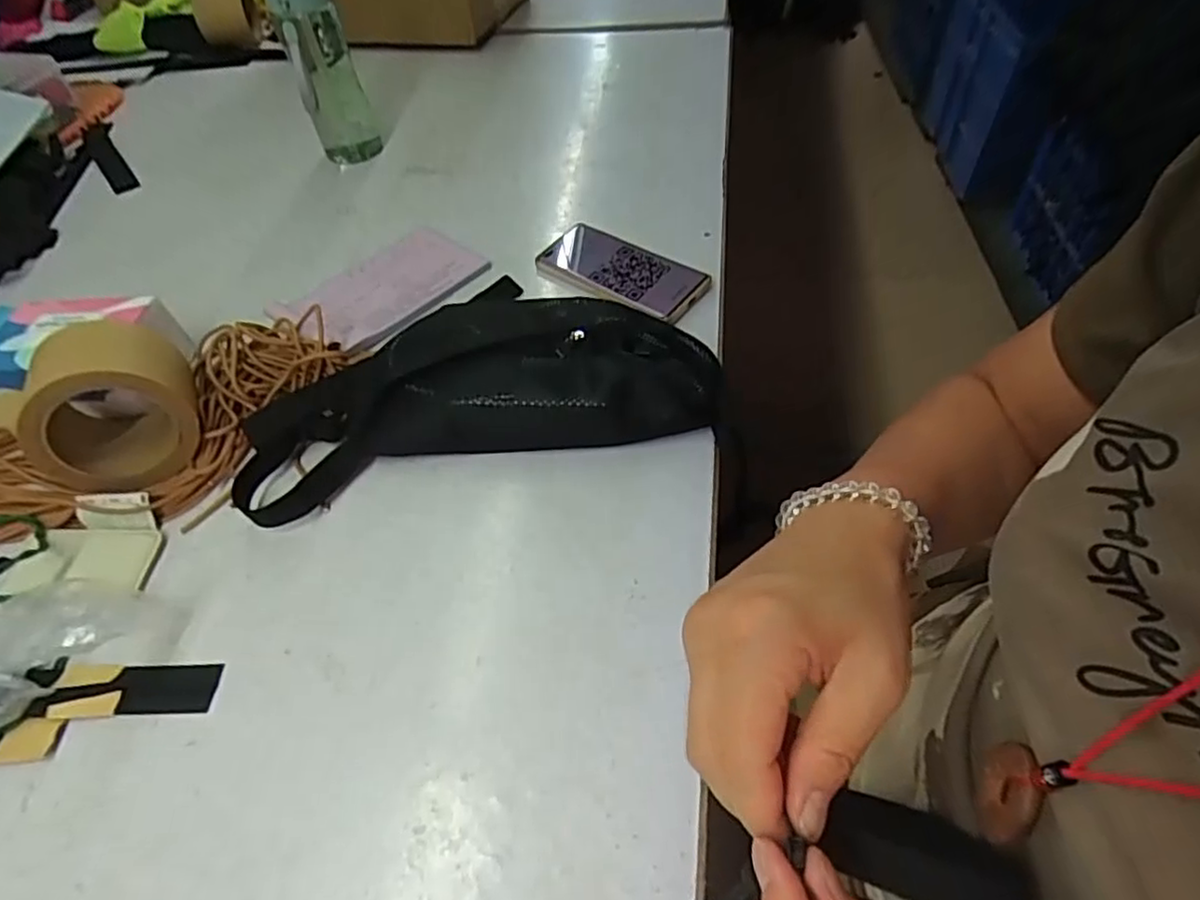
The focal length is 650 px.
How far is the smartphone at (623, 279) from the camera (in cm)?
63.7
